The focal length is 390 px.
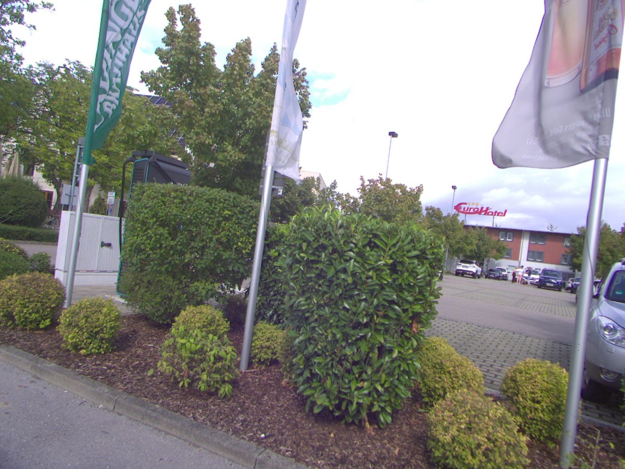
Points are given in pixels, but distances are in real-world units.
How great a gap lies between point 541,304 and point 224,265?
16.6m

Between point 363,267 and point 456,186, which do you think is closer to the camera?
point 363,267

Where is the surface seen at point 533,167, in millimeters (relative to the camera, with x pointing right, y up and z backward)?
(2001, 586, -3460)

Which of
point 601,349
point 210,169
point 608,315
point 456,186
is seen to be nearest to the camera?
point 601,349

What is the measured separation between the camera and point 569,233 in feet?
200

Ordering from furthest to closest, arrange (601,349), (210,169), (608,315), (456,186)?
1. (456,186)
2. (210,169)
3. (608,315)
4. (601,349)

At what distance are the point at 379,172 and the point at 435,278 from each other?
18891mm

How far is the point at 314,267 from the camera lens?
8.55ft

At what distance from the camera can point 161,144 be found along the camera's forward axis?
10601 mm

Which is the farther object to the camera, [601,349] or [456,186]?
[456,186]

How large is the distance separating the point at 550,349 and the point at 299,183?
5.79m

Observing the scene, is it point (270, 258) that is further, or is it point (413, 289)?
point (270, 258)

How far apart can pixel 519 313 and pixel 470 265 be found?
78.4 ft

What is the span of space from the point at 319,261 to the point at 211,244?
2129 mm

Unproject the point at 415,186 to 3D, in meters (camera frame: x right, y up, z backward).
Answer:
(6.84, 3.05, -25.43)

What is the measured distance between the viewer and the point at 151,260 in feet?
15.7

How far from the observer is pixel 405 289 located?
2561mm

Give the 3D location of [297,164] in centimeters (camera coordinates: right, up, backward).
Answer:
(-20, 88, -507)

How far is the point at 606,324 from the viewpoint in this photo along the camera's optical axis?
164 inches

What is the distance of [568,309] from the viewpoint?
52.7 ft

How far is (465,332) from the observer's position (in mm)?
7832

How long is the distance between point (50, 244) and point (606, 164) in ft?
55.8

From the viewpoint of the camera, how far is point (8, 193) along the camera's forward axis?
14020 mm
